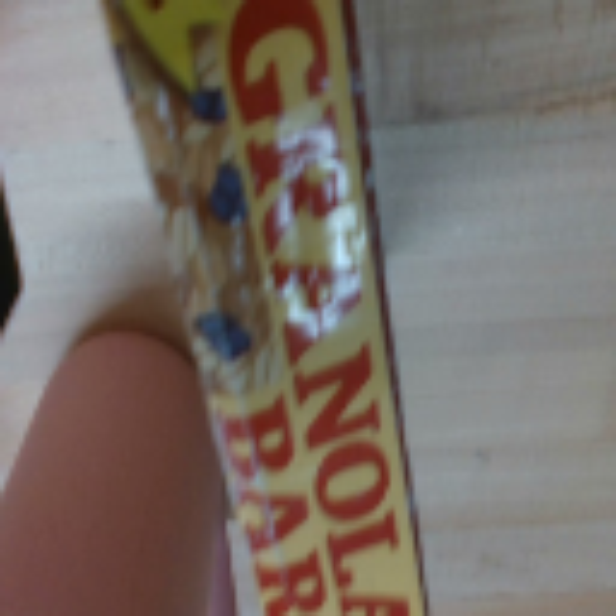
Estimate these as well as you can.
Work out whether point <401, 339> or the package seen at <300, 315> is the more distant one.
Point <401, 339>
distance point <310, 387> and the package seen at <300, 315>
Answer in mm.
10 mm
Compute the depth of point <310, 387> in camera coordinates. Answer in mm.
100 mm
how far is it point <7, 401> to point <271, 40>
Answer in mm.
202 mm
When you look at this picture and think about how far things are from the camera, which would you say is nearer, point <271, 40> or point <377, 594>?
Point <271, 40>
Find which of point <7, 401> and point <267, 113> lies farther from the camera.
Point <7, 401>
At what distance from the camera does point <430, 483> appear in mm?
255 mm
